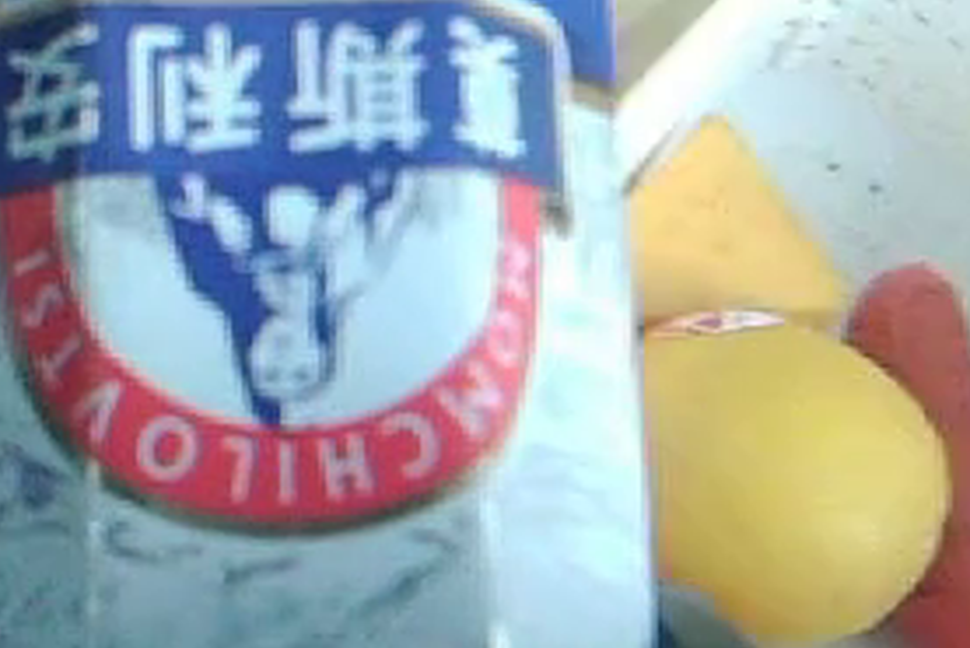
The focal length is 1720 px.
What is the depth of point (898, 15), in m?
0.401
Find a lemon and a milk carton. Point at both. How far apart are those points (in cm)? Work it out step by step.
Lemon: pixel (800, 488), depth ≈ 30.3 cm
Milk carton: pixel (246, 534), depth ≈ 9.1 cm
Offset across the image ≈ 10.1 cm
Depth offset = 30.3 - 9.1 = 21.2 cm
Straight-line distance = √(offset across the image² + depth offset²) = √(10.1² + 21.2²) = 23.5 cm
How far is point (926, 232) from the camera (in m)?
0.403
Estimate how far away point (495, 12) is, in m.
0.100
